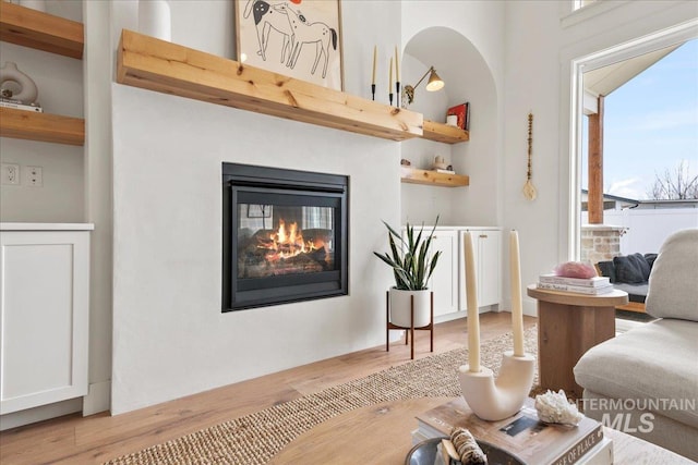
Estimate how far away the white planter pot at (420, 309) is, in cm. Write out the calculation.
Edges: (389, 307), (430, 307)
Real size ~ 27.4 cm
Size in the image = 430 - 389 = 41 px
Focal length ~ 360 px
Distance = focal length * real size / size in the image = 360 * 27.4 / 41 = 240.6 cm
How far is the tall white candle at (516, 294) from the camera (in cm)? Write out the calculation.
Edges: (514, 230), (518, 357)
Real size ~ 25.9 cm
Size in the image = sqrt((518 - 514)**2 + (357 - 230)**2) = 127 px
Distance = focal length * real size / size in the image = 360 * 25.9 / 127 = 73.4 cm
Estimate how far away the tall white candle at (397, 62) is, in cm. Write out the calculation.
Edges: (396, 46), (398, 83)
Real size ~ 26.4 cm
Size in the image = sqrt((398 - 396)**2 + (83 - 46)**2) = 37 px
Distance = focal length * real size / size in the image = 360 * 26.4 / 37 = 256.9 cm
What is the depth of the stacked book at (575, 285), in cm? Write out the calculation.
Edges: (537, 283), (613, 286)
Real size ~ 37.9 cm
Size in the image = sqrt((613 - 537)**2 + (286 - 283)**2) = 76 px
Distance = focal length * real size / size in the image = 360 * 37.9 / 76 = 179.5 cm
